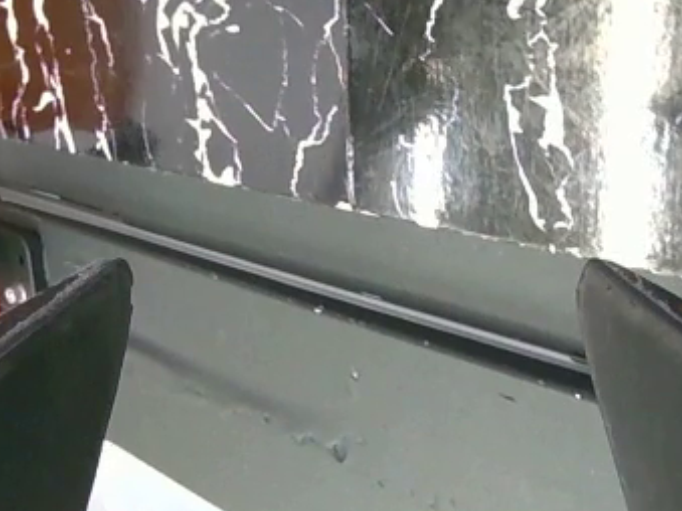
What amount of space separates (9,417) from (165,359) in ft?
0.969

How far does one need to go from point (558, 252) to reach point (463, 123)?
49 mm

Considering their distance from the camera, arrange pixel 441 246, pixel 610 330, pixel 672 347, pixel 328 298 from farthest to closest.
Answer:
pixel 328 298 → pixel 441 246 → pixel 610 330 → pixel 672 347

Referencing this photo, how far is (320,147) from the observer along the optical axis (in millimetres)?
288

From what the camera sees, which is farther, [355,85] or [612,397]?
[355,85]

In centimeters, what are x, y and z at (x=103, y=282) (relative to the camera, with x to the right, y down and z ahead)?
(-4.1, 0.5, 13.9)

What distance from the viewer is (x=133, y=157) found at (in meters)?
0.372

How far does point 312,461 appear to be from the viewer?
33.6 cm

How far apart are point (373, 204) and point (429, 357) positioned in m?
0.057

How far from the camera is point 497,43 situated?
228 millimetres

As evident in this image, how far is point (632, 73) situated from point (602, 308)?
0.302ft

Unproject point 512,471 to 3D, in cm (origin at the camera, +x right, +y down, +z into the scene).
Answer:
(5.7, 7.1, 26.7)

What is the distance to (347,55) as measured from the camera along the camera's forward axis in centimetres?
26.8

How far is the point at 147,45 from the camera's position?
34.2 cm

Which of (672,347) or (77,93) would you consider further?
(77,93)

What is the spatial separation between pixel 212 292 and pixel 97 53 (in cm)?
12.7

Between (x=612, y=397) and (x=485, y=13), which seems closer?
(x=612, y=397)

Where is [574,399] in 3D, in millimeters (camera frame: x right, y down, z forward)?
(71, 44, 244)

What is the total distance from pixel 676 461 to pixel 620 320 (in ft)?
0.087

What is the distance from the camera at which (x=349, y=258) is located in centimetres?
29.7

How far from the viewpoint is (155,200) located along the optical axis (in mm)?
374

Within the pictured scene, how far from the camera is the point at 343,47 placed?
10.55 inches

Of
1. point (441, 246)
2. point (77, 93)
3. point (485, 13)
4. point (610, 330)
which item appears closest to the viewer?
point (610, 330)
